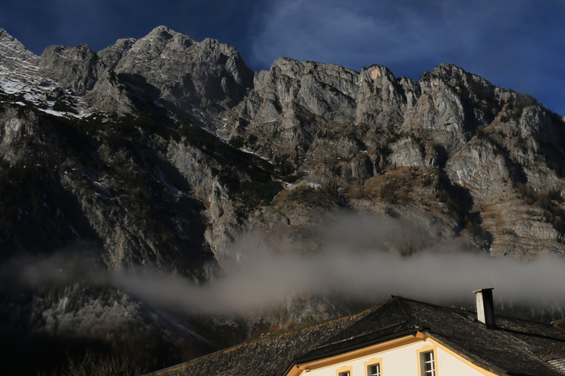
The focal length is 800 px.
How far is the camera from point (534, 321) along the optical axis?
170 ft

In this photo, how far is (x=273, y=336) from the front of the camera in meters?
53.3

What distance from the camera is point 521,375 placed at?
3405 cm

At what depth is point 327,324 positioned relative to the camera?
49.1 meters

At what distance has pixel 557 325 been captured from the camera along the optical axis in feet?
174

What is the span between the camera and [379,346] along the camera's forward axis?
39.2m
